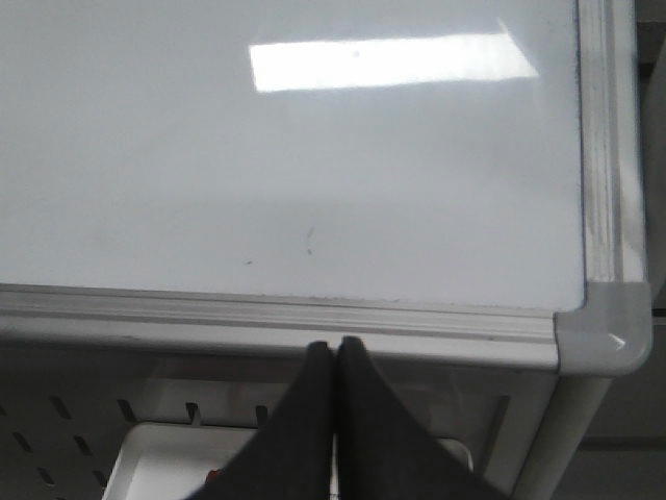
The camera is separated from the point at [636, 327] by 17.1 cm.
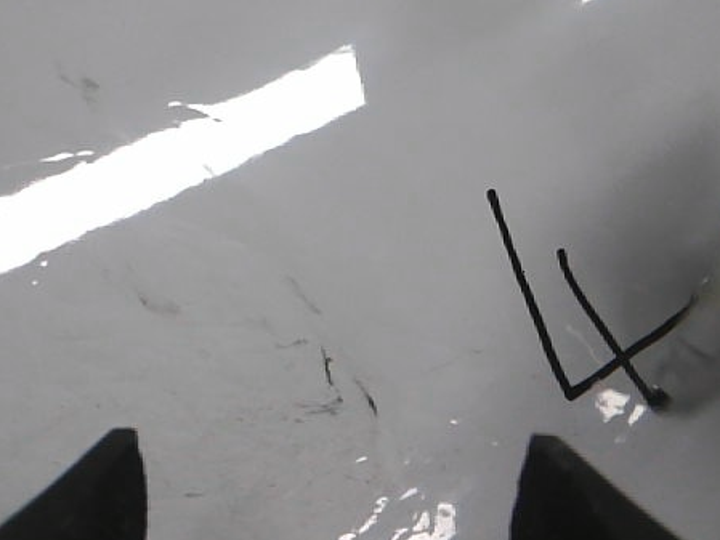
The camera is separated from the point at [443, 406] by 22.7 cm.
